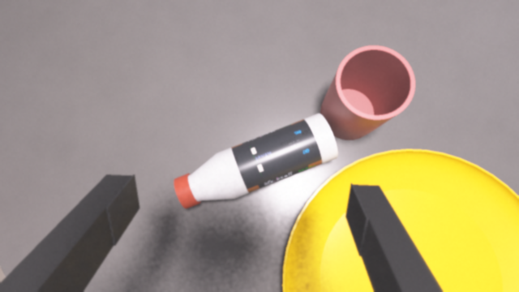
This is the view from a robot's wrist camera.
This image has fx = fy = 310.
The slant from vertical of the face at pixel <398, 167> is 67 deg.
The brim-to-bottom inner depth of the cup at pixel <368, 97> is 8.3 cm.
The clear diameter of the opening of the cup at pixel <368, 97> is 5.2 cm.
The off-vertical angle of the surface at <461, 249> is 90 deg.
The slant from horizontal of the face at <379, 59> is 90 deg.
